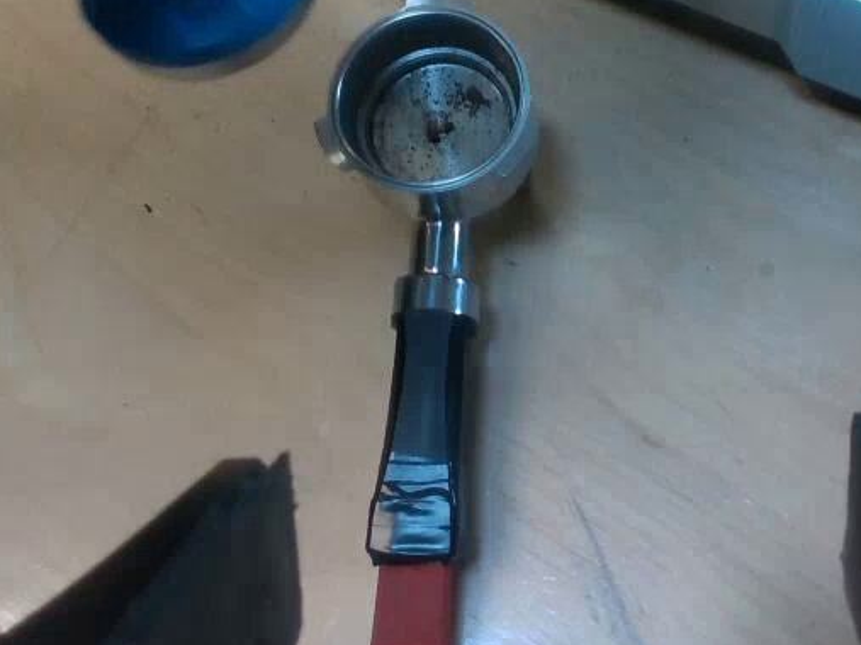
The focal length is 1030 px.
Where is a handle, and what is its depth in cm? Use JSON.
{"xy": [415, 504], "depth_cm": 29.0}
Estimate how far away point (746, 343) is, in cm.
33.0
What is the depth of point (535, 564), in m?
0.307
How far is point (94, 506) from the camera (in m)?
0.324
